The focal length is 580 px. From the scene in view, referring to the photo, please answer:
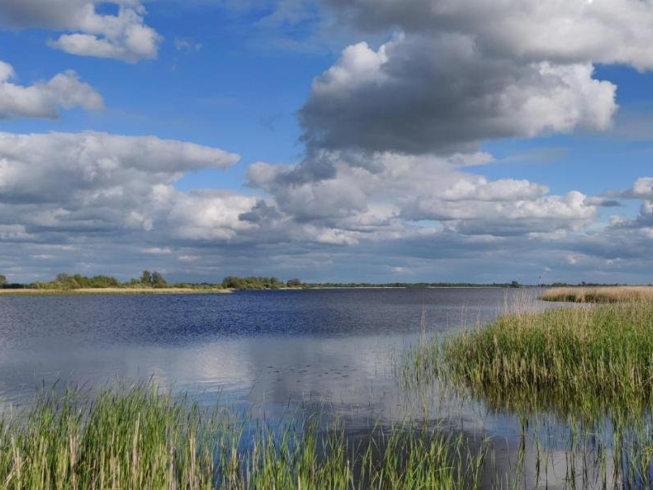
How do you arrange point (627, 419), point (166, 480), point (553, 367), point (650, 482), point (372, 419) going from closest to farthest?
point (166, 480), point (650, 482), point (627, 419), point (372, 419), point (553, 367)

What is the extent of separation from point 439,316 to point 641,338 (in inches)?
1278

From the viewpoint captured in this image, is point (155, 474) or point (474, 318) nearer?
point (155, 474)

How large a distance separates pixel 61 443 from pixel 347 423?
5963mm

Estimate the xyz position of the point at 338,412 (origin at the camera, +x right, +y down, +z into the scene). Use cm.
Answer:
(31, 386, 1348)

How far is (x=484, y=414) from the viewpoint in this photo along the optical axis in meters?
12.7

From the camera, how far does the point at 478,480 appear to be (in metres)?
8.41

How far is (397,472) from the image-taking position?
8930mm

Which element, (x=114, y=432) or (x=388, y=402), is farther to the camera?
(x=388, y=402)

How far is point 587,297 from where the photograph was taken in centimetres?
6411

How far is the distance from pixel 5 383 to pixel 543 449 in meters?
16.5

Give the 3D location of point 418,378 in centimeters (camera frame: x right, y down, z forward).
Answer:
(283, 410, 1771)

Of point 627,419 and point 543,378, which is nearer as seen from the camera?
point 627,419

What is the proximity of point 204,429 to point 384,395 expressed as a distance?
235 inches

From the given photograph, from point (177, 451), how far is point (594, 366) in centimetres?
1109

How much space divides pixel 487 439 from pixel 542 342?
28.1ft

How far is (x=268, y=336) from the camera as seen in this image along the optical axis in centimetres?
3447

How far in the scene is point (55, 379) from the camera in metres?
19.8

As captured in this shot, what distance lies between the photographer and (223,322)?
46.2 m

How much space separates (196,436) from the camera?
10705mm

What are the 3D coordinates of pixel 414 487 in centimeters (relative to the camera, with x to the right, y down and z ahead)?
(116, 316, 750)

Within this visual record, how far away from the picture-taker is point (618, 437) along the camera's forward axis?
8.52 m

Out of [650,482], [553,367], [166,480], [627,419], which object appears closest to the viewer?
[166,480]
